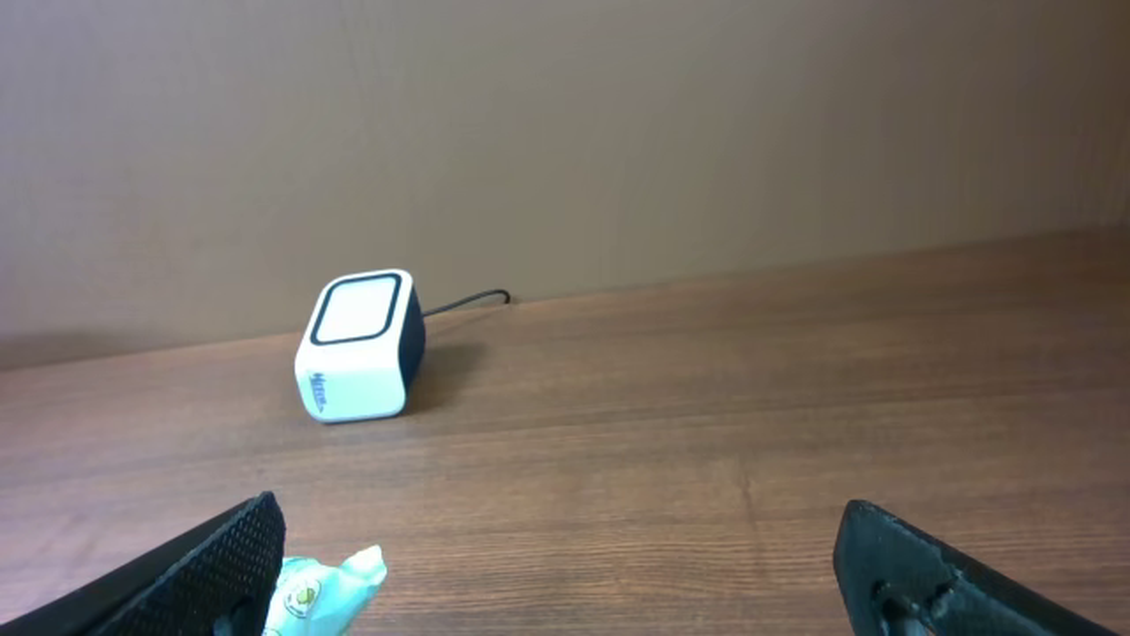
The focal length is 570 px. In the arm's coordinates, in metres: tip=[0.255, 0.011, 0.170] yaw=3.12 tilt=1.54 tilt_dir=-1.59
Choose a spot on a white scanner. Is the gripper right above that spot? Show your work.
White scanner: at (362, 347)
Spot straight below the gripper: below the picture
Error right in the picture ≈ -0.181 m
Error up in the picture ≈ 0.331 m
Picture right, in the arm's axes = (cos(yaw), sin(yaw)) = (cos(3.12), sin(3.12)) = (-1.000, 0.022)
Picture up, in the arm's axes = (-sin(yaw), cos(yaw)) = (-0.022, -1.000)
Move = error right × picture right + error up × picture up = -0.181 × (-1.000, 0.022) + 0.331 × (-0.022, -1.000) = (0.174, -0.335) m
Target = tip + move = (0.255, 0.011) + (0.174, -0.335) = (0.429, -0.324) m
Distance to move = √(0.174² + (-0.335)²) = 0.377 m
Lined up (within 0.02 m)? 0.377 ≥ 0.02, so no
